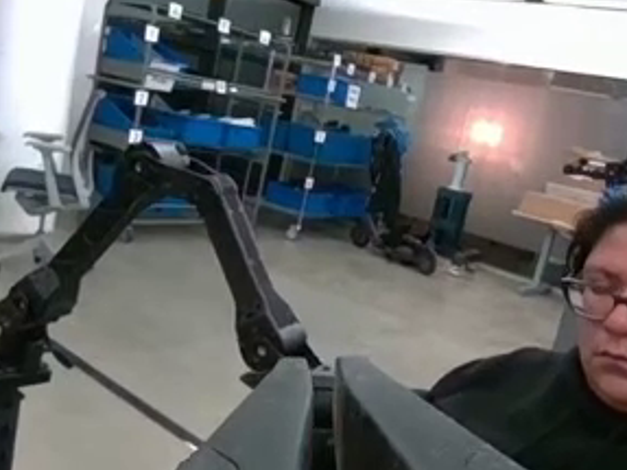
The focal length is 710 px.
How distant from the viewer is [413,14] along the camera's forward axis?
5.570 meters

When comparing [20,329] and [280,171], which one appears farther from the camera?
[280,171]

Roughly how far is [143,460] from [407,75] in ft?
13.323

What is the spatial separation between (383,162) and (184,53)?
1.725m

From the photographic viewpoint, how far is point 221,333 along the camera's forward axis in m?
3.824

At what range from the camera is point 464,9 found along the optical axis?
5399mm

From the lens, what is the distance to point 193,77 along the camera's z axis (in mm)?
5146

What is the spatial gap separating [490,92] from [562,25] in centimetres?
66.9

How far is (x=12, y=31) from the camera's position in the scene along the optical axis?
167.38 inches

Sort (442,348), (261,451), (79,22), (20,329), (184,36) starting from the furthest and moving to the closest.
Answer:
(184,36) > (79,22) > (442,348) > (20,329) > (261,451)

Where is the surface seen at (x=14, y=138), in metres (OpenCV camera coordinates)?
(-1.838, -0.590, 4.244)

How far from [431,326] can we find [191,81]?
242.2 centimetres

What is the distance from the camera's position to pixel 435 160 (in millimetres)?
5643

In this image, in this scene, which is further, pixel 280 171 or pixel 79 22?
pixel 280 171

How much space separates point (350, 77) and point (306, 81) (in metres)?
0.347

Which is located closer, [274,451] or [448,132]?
[274,451]

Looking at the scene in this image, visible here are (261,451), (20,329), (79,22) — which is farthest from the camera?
(79,22)

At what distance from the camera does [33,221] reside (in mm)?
4301

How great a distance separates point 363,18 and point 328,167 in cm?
123.5

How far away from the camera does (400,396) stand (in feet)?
0.291

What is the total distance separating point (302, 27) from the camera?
591.1cm

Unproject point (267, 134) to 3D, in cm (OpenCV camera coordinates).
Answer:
(-36.6, -77.9, 555.2)

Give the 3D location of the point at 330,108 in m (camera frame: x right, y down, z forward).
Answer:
(0.127, -0.988, 5.620)
